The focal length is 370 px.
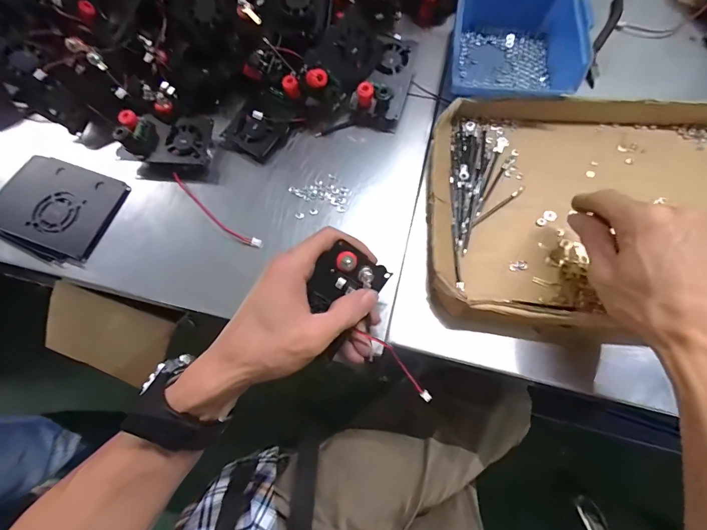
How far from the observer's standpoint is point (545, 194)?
35.7 cm

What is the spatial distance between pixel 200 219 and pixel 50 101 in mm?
215

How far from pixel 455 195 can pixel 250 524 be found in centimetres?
40.4

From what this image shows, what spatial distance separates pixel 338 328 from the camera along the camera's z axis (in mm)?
264

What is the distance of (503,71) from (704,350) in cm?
33.5

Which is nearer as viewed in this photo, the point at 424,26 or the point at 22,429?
the point at 424,26

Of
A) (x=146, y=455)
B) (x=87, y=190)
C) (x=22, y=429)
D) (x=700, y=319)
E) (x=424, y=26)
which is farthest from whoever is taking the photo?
(x=22, y=429)

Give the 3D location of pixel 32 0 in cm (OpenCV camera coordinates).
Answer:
(-31.7, -26.2, 36.1)

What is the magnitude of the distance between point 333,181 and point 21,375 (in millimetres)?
1473

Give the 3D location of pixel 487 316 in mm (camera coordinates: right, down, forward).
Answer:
(113, 43, 308)

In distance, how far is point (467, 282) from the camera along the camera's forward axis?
0.33 meters

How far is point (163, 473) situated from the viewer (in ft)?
0.89

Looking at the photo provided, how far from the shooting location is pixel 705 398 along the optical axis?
210 mm

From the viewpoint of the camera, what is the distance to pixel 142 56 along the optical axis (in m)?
0.38

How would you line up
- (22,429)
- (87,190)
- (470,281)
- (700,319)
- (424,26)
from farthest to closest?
1. (22,429)
2. (424,26)
3. (87,190)
4. (470,281)
5. (700,319)

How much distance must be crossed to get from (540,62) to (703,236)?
0.28 meters

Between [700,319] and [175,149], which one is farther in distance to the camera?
[175,149]

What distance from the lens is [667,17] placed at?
529mm

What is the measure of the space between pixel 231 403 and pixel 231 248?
40.5cm

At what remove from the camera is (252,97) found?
0.39m

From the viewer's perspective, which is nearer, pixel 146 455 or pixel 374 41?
pixel 146 455

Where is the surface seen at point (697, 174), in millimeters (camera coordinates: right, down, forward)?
(338, -89, 360)

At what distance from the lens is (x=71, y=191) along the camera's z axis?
1.246ft
